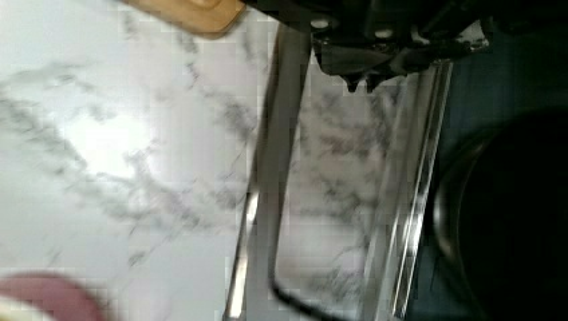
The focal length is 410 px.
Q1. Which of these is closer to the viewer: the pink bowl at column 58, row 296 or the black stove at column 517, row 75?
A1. the pink bowl

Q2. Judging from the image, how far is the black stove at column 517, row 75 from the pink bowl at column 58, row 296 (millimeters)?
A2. 381 mm

